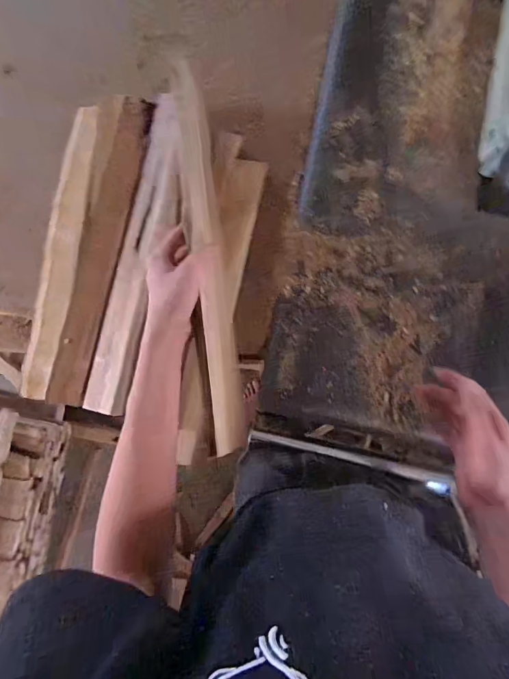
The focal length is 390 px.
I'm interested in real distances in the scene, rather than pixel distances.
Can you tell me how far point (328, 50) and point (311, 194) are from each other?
0.25 m

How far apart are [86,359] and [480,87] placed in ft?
2.37

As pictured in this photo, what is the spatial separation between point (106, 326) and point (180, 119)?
285 millimetres

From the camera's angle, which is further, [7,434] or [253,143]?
[7,434]

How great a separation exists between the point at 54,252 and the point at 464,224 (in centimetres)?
62.8

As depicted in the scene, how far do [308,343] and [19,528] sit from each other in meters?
1.01

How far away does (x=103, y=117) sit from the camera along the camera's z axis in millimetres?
596

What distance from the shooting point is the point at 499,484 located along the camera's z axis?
1.289 ft

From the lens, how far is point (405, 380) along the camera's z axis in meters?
0.58

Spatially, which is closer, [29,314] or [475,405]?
[475,405]

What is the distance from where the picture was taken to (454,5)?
2.018ft

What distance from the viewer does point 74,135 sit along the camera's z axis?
0.62 meters

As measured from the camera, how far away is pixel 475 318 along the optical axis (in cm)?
57.9

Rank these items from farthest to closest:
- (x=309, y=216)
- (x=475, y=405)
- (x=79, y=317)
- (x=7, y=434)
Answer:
(x=7, y=434) → (x=309, y=216) → (x=79, y=317) → (x=475, y=405)

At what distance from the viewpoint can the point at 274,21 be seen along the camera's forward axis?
658 mm

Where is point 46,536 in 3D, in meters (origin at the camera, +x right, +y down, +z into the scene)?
(-0.631, 0.598, 1.180)

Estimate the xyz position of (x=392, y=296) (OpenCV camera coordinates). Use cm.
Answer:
(21.0, -6.5, 59.2)

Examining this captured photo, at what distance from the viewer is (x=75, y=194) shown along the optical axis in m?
0.61

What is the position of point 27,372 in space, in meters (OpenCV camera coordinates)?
(-0.340, 0.050, 0.582)

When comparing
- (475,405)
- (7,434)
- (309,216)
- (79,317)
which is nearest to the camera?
(475,405)

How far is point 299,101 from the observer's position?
0.64m

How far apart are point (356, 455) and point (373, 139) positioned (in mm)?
488

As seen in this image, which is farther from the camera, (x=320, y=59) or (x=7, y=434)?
(x=7, y=434)
